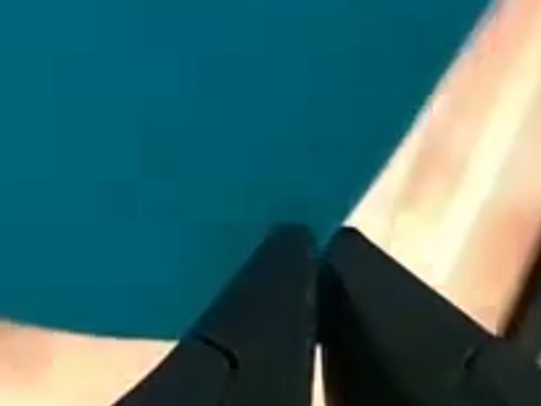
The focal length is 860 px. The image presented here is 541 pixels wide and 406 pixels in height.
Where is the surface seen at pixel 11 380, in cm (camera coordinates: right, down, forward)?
(-9.5, 6.5, 31.8)

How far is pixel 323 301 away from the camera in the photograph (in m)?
0.092

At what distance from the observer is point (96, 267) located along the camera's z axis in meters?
0.318

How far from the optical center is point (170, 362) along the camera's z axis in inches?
2.77

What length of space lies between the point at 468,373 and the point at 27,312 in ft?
0.886

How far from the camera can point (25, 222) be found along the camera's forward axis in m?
0.312

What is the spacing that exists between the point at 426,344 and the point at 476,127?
39.5 centimetres

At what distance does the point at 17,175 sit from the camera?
311 millimetres

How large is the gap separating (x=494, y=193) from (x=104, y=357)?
0.230 meters

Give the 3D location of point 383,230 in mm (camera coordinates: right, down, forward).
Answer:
(54, 12, 417)

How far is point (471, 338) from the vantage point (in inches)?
3.00

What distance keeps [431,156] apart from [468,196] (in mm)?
32

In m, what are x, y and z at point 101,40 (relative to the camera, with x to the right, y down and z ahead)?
(-0.065, -0.062, 0.320)

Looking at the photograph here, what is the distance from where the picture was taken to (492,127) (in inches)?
18.17

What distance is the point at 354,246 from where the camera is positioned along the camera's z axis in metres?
0.099

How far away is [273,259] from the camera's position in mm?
94
